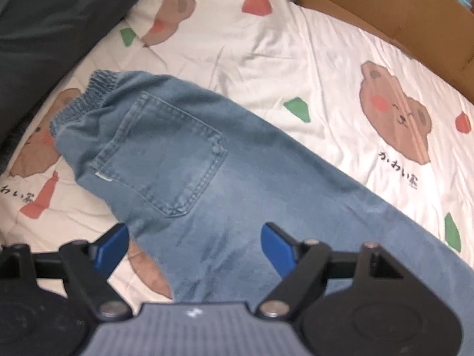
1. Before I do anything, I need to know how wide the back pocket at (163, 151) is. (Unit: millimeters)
146 mm.
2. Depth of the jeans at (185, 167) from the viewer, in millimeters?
374 mm.
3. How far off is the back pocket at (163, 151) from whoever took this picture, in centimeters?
37.6 cm.
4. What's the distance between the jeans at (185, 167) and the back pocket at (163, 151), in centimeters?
3.7 cm.
